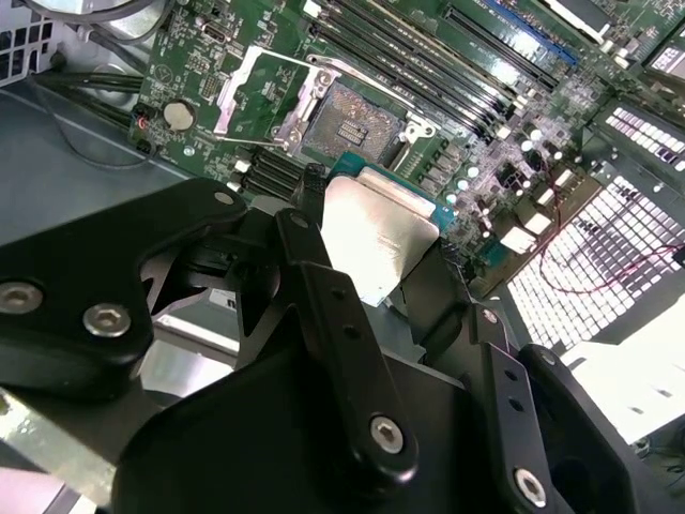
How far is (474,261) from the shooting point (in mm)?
368

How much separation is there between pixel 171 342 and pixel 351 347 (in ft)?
0.57

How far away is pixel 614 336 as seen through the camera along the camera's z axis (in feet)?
0.75

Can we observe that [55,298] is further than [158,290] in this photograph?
No

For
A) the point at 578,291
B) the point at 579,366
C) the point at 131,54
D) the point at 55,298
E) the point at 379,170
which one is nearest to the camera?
the point at 55,298

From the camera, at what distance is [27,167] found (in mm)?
251

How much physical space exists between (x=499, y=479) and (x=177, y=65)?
303 millimetres

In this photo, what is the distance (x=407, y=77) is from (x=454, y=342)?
22.0 centimetres

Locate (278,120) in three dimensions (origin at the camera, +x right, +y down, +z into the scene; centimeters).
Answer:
(-4.4, -9.6, 30.4)

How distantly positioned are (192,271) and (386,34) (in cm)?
23.0

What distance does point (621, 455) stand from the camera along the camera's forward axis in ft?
0.28

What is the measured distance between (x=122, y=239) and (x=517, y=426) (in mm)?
79

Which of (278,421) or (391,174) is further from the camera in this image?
(391,174)

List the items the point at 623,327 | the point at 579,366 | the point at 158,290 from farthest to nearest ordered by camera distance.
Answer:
the point at 579,366 > the point at 623,327 > the point at 158,290

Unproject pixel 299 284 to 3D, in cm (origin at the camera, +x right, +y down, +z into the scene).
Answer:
(-0.8, 0.6, 8.6)

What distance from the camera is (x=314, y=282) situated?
85 millimetres

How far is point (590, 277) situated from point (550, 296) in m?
0.03

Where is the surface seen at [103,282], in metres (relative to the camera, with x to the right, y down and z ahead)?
(-0.037, 0.004, 0.066)

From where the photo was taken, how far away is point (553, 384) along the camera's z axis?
0.335ft

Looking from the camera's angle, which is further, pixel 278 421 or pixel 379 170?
pixel 379 170

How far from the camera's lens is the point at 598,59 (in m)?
0.22

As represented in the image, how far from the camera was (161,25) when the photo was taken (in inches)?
10.51

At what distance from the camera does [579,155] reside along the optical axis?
30.6 centimetres
